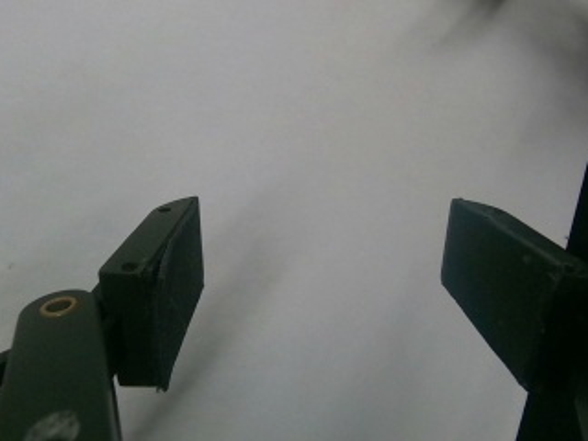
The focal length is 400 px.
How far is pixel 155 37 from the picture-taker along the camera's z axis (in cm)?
18.8

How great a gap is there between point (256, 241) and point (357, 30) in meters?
0.15

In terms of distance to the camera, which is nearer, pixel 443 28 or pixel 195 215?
pixel 195 215

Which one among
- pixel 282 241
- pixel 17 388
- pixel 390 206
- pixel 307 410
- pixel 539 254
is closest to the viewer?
pixel 17 388

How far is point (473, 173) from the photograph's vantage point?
21.7cm

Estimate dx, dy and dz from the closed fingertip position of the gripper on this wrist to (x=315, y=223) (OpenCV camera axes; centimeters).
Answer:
(0.2, -0.1, 6.0)

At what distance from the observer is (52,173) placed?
0.14 meters

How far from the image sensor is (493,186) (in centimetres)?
21.8

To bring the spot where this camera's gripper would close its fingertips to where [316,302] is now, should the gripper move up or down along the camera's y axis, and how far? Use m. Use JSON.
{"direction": "down", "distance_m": 0.030}

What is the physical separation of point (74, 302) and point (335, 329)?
0.346ft

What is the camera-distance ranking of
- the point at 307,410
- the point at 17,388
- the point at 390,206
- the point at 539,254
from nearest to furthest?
1. the point at 17,388
2. the point at 539,254
3. the point at 307,410
4. the point at 390,206

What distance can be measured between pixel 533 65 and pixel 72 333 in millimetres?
330

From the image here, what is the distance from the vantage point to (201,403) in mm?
129

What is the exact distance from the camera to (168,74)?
0.595ft

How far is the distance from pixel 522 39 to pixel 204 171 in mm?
267

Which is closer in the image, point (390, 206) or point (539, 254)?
point (539, 254)

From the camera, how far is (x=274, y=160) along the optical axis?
179mm

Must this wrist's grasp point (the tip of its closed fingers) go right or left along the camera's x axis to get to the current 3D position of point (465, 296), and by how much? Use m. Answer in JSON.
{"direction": "right", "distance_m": 0.035}

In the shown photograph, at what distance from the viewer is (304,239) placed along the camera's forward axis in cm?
16.7

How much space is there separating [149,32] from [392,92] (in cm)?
13.1

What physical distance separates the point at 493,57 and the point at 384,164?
0.14m

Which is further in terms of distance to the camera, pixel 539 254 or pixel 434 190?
pixel 434 190

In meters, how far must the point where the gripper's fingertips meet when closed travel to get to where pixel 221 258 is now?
0.05

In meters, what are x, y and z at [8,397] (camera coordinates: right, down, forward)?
(-0.036, 0.022, 0.048)

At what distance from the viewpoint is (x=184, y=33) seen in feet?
0.64

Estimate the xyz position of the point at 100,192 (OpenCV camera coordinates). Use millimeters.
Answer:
(-73, -11, 148)

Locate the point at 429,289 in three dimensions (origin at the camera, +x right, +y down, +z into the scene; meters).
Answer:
(0.059, 0.030, 0.176)
